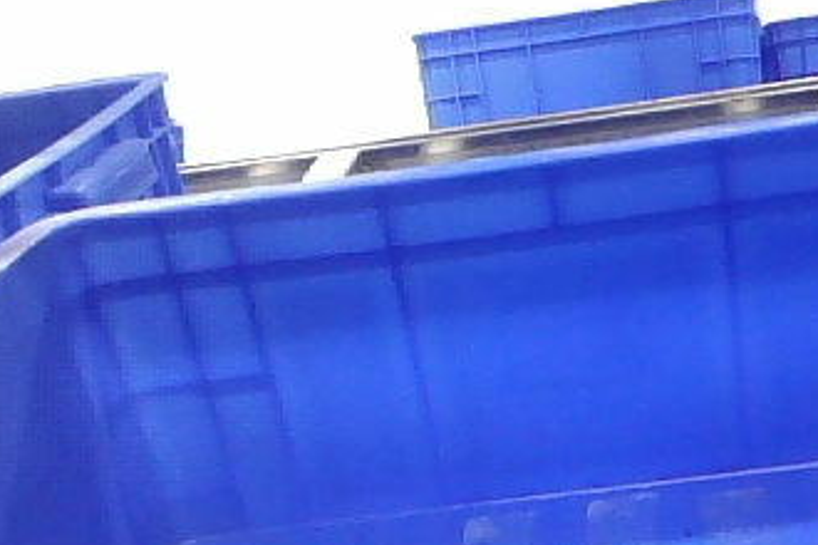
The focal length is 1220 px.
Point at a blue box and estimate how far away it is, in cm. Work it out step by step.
Pixel: (690, 43)
Edge pixels: (426, 82), (759, 35)
Span in pixels = √((759 − 426)² + (82 − 35)²) = 336 px
Physical span ≈ 42.6 cm
Distance from the camera = focal length × physical span ÷ span in pixels = 1220 × 42.6 ÷ 336 = 154.7 cm
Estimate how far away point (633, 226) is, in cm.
50.3
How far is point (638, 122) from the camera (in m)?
1.18
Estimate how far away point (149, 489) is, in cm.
54.5
